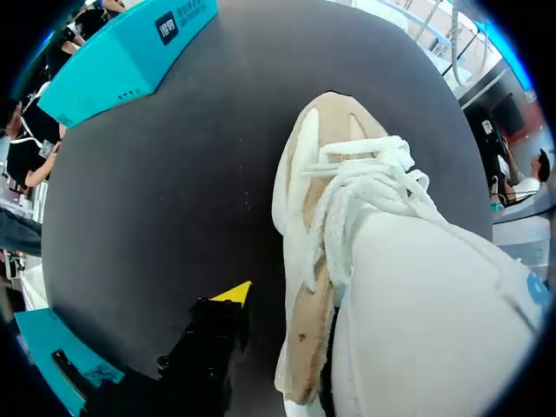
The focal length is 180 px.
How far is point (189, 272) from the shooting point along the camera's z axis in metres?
0.147

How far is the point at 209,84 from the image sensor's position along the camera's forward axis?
182 millimetres

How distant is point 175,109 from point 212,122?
62mm

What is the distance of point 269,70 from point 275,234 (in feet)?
0.681

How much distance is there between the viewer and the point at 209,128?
17.0cm

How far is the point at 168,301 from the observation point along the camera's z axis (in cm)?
14.1

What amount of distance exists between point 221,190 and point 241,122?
3.02 inches

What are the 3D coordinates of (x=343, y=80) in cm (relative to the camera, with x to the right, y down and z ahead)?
(9.2, -18.1, 19.2)

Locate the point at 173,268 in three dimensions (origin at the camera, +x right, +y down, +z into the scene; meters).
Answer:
(-0.096, 0.052, 0.147)

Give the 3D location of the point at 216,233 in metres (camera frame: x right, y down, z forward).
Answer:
(-0.052, 0.018, 0.154)

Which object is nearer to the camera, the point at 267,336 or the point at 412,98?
the point at 267,336

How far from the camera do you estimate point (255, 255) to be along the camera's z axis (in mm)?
152

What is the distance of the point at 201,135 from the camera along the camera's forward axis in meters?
0.169

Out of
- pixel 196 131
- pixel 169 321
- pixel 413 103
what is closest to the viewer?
pixel 169 321

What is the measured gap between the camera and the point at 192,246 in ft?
0.496

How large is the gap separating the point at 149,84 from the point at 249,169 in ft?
0.678

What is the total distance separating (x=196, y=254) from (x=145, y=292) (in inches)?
3.06

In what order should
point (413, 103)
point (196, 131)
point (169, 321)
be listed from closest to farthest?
point (169, 321)
point (196, 131)
point (413, 103)

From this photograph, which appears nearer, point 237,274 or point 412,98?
point 237,274

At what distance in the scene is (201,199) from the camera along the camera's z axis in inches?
6.23

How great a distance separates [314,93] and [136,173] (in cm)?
22.6

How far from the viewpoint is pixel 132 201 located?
155 mm

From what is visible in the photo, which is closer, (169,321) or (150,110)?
(169,321)
